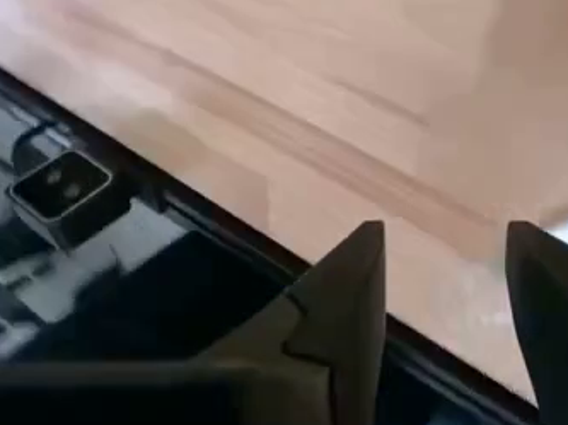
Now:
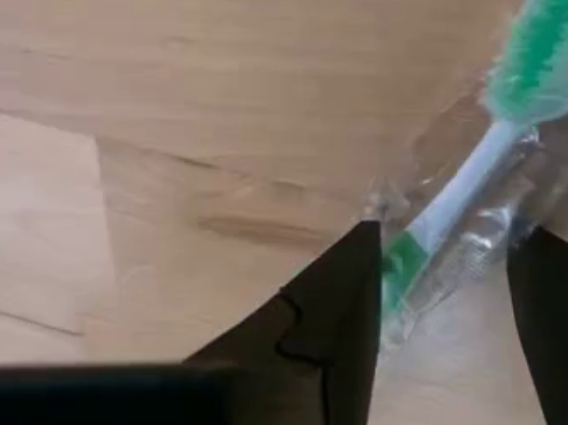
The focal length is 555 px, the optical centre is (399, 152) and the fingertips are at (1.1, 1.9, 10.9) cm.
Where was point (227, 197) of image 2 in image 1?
out of view
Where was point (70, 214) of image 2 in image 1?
[458, 7]
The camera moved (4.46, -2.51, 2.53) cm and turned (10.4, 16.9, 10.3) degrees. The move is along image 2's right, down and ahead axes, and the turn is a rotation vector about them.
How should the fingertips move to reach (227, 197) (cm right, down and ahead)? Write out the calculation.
In image 1: out of view, so can't triangulate
Depth by eye ≈ 11.8 cm
Right of the camera = (x - centre x) * depth / focal length = (227 - 399) * 11.8 / 555 = -3.7 cm
Down from the camera = (y - centre y) * depth / focal length = (197 - 152) * 11.8 / 555 = 1.0 cm
Offset = (right, down, depth) - fingertips = (-3.7, 1.0, 11.8) - (1.1, 1.9, 10.9) = (-4.8, -0.9, 0.9) cm
Between the fingers? maybe
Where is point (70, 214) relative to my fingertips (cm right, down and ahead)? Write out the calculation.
In image 1: (458, 7)
Lens distortion: small
Without the rotation = (458, 7) rotated by (-10.4, -16.9, -10.3) degrees = (276, 116)
Shift in x = 276 - 70 = 206 px
Pixels from centre = 276 - 399 = -123 px
Depth = (focal length * move right - pixels from centre * move ahead) / shift = (555 * 4.46 - (-123) * 2.53) / 206 = (2475.3 - (-311.19)) / 206 = 2786.49 / 206 = 13.5 cm
Right of the camera = (x - centre x) * depth / focal length = (70 - 399) * 13.5 / 555 = -8.0 cm
Down from the camera = (y - centre y) * depth / focal length = (214 - 152) * 13.5 / 555 = 1.5 cm
Offset = (right, down, depth) - fingertips = (-8.0, 1.5, 13.5) - (1.1, 1.9, 10.9) = (-9.1, -0.4, 2.6) cm
Between the fingers? no
